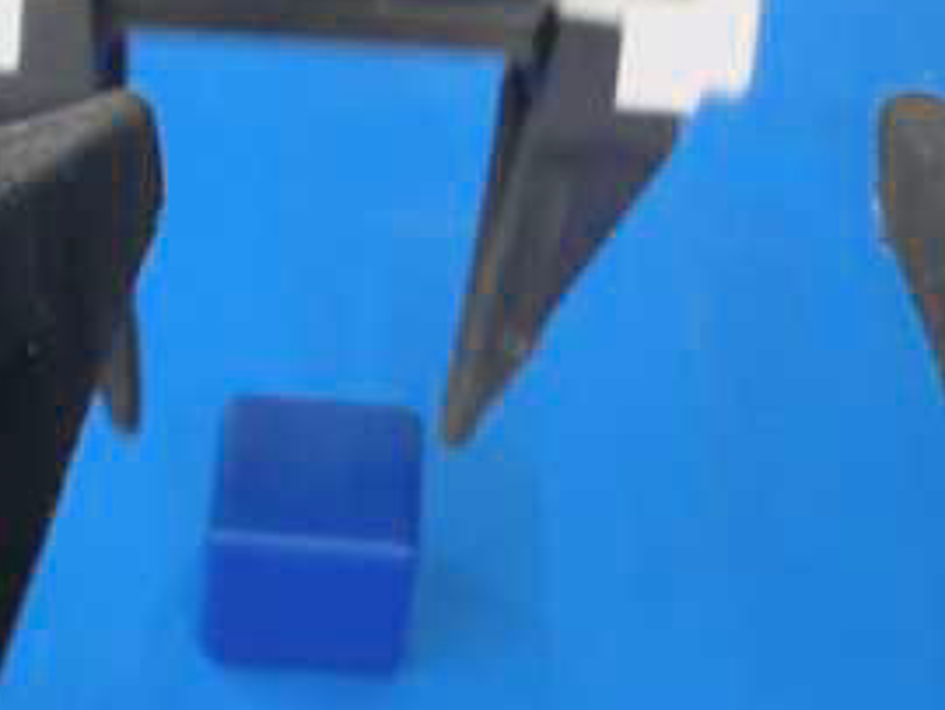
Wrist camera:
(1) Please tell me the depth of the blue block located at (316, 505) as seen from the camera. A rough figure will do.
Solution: 0.43 meters
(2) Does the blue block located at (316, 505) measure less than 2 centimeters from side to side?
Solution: no
